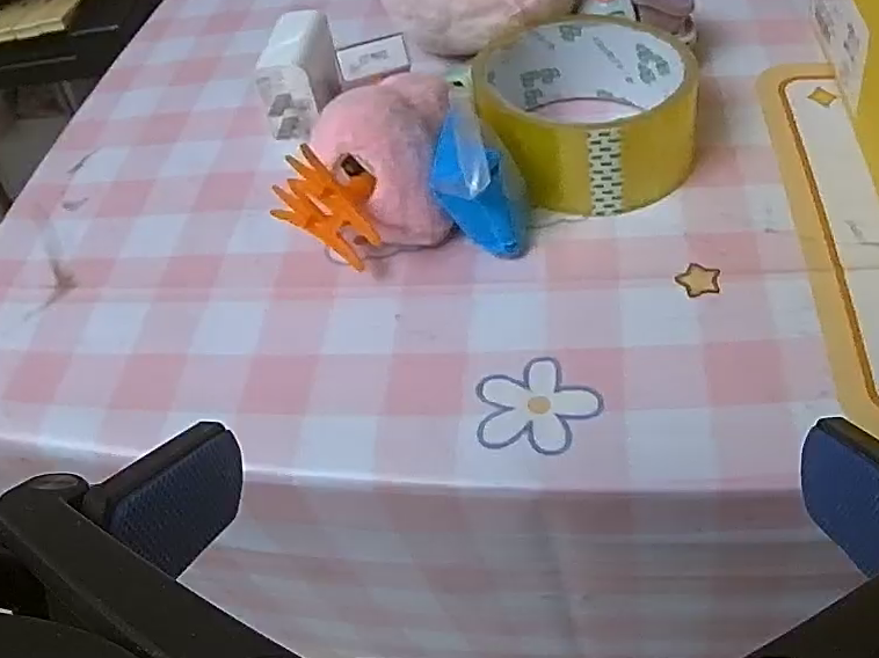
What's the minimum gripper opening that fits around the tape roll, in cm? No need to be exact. The breadth of the tape roll is about 8 centimetres.
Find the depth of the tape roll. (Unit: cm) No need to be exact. In this image, the depth of the tape roll is roughly 32 centimetres.
